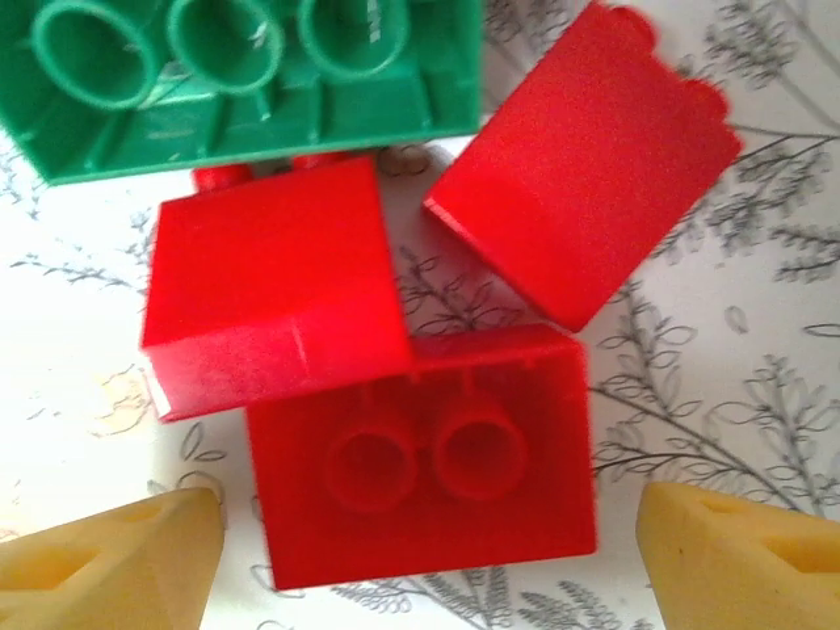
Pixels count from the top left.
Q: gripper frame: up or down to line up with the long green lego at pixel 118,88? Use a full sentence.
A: In the end effector's frame, the vertical direction toward the long green lego at pixel 118,88 is up.
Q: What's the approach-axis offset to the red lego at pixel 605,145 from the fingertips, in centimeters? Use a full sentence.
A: Looking down the gripper's axis, the fingertips are behind the red lego at pixel 605,145 by 0.7 cm.
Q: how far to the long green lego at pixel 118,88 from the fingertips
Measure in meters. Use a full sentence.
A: The gap from the gripper tips to the long green lego at pixel 118,88 is around 0.082 m.
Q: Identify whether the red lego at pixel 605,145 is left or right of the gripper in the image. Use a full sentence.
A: Measured against the claw, the red lego at pixel 605,145 lies right.
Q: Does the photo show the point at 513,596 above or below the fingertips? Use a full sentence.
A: The point at 513,596 appears below the fingertips in the photo.
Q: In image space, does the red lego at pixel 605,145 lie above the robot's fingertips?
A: Yes.
